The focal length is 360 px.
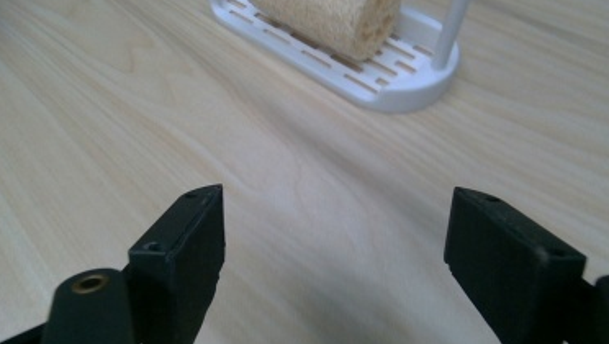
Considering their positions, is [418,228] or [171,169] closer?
[418,228]

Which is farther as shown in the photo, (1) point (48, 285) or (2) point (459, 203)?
(1) point (48, 285)

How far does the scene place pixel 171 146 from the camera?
17.7 cm

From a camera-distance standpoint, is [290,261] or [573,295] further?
[290,261]

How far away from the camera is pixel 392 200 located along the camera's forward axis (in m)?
0.156

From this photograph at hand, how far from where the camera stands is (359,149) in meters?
0.171

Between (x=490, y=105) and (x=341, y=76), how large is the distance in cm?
7.8

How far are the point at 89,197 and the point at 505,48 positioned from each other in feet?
0.767

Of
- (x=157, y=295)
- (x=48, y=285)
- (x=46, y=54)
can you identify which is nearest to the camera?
(x=157, y=295)

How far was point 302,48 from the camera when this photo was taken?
210 mm

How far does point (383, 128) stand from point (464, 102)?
46 mm

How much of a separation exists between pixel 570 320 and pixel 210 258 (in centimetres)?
7.7

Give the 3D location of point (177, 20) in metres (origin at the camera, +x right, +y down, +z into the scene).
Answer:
(-0.082, -0.098, 0.232)

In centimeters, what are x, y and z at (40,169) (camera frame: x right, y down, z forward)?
(-13.1, -0.1, 17.3)

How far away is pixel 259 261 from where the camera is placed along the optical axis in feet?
0.472

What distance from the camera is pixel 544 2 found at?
22.5 cm

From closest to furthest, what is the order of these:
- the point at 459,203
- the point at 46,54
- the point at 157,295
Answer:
1. the point at 157,295
2. the point at 459,203
3. the point at 46,54

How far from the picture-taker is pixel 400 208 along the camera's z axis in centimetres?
15.4

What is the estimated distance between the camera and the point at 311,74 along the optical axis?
0.197 metres

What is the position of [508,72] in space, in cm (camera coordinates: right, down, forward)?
(11.1, -5.4, 19.5)

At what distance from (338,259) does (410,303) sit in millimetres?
32

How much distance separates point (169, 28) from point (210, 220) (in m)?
0.188

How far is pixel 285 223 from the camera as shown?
15.2 centimetres
